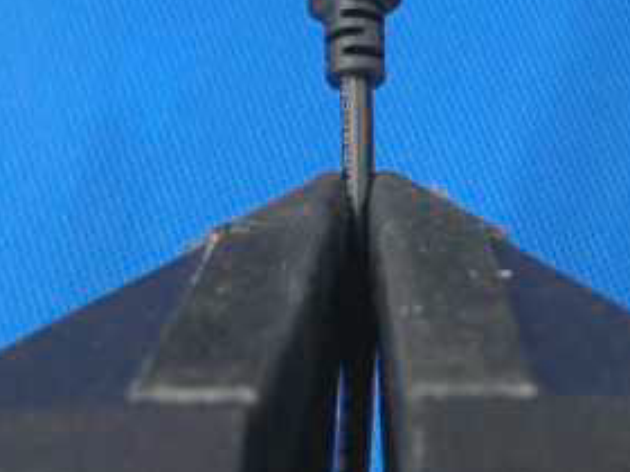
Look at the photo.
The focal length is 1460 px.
Is pixel (201, 419) out past 5 centimetres from the camera?
[1] Yes
[2] No
Answer: 1
Is pixel (534, 351) out past 20 centimetres from the camera?
[1] Yes
[2] No
Answer: 2
Is pixel (39, 30) out past 31 centimetres from the camera?
[1] Yes
[2] No
Answer: 2
Is pixel (7, 464) out past 14 centimetres from the camera?
[1] Yes
[2] No
Answer: 2
Is pixel (617, 86) out past 32 centimetres from the camera?
[1] No
[2] Yes
Answer: 1
Is pixel (583, 93) out past 12 centimetres from the camera?
[1] No
[2] Yes
Answer: 2
Range to pixel (453, 178)?
[1] 22 centimetres
[2] 44 centimetres
Answer: 1
